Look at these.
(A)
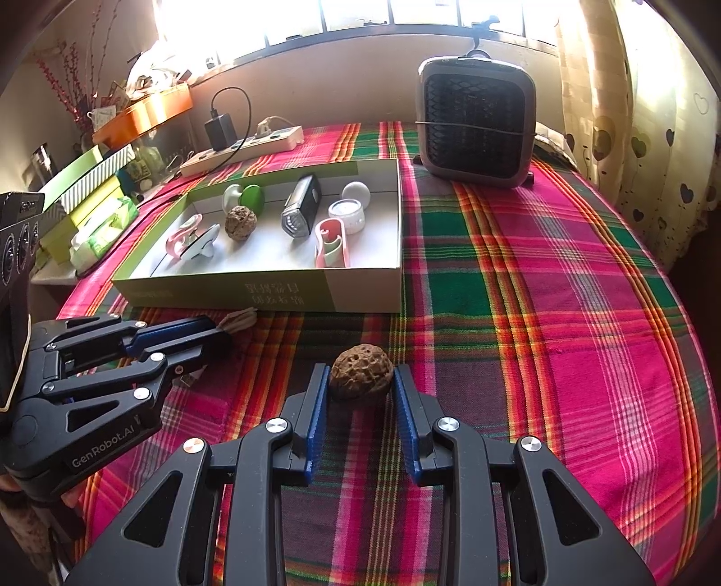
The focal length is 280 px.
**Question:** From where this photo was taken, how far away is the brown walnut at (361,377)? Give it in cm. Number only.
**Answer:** 10.6

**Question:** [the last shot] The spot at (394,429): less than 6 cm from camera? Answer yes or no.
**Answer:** no

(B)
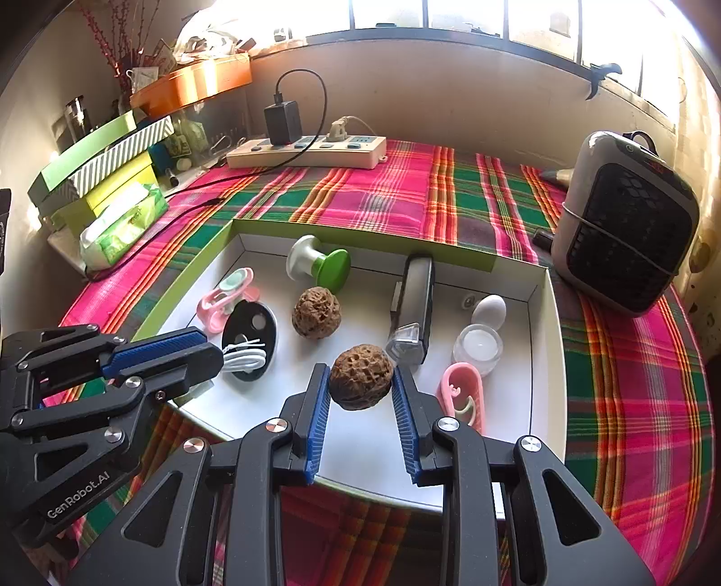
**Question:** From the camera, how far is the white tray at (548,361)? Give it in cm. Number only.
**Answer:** 12.4

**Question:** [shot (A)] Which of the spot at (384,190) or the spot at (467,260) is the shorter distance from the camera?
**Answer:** spot at (467,260)

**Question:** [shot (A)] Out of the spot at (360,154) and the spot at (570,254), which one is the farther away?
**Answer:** spot at (360,154)

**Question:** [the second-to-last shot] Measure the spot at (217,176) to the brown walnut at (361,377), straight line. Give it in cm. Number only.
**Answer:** 43.8

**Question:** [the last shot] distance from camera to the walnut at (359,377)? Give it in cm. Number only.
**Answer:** 10.6

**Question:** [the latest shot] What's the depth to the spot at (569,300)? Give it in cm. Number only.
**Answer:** 17.5

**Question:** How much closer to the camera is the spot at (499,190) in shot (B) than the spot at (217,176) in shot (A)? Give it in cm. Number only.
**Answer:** 9.3

